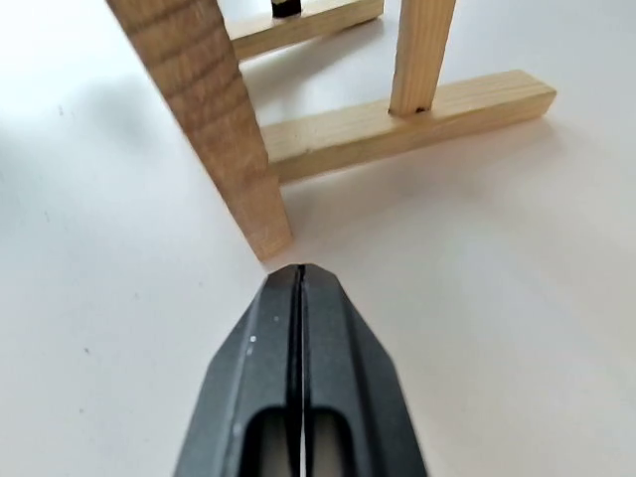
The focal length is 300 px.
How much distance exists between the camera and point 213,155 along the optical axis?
11.0cm

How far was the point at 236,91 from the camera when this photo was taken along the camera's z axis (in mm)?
99

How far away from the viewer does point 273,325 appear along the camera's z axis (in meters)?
0.07

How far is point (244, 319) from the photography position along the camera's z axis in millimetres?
70

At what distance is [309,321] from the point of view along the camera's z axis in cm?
6.8

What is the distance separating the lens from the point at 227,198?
0.409ft

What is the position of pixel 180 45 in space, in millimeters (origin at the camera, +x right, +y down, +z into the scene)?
(-36, -59, 85)

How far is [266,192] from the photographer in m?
0.13

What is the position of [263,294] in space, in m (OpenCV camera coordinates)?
(-0.012, 0.010, 0.076)

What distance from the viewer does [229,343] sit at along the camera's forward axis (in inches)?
2.61

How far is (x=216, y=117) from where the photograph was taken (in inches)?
3.99

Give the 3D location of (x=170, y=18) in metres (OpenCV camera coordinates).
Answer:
(-0.037, -0.064, 0.081)

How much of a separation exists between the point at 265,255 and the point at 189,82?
0.267ft

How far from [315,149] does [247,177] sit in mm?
59
